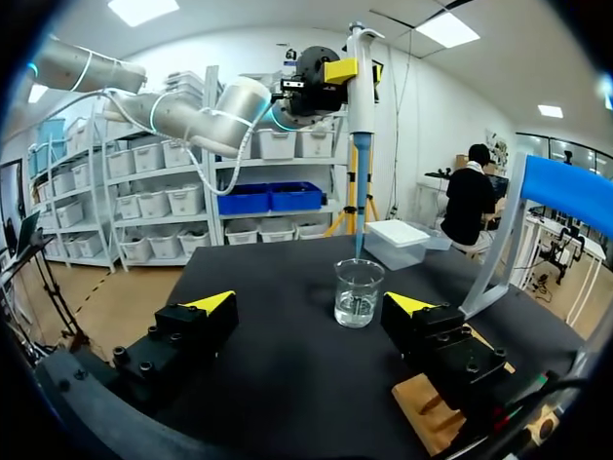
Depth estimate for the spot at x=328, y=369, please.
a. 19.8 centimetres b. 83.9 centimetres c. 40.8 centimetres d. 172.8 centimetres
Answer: a
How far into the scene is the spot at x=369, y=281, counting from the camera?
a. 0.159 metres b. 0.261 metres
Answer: b
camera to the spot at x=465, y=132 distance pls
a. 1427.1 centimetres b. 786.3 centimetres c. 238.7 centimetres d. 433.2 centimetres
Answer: c
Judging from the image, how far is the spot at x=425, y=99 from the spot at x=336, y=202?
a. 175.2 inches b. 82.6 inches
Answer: b
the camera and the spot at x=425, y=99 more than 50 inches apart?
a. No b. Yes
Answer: b
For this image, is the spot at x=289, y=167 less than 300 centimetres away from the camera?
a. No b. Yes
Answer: b
